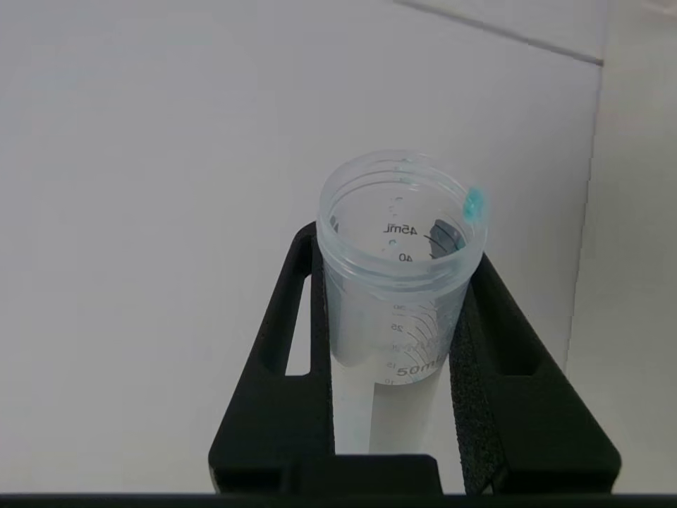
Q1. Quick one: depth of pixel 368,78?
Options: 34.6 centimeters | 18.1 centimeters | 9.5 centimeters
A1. 34.6 centimeters

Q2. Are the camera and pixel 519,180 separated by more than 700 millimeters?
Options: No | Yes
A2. No

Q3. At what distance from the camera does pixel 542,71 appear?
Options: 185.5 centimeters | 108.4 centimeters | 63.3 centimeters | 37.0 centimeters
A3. 37.0 centimeters

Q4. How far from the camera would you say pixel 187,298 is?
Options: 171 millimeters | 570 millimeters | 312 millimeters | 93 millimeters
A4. 312 millimeters

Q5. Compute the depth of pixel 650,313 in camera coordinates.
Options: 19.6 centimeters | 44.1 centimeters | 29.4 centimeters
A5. 29.4 centimeters

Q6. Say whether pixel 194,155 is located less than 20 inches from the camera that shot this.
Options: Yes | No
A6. Yes

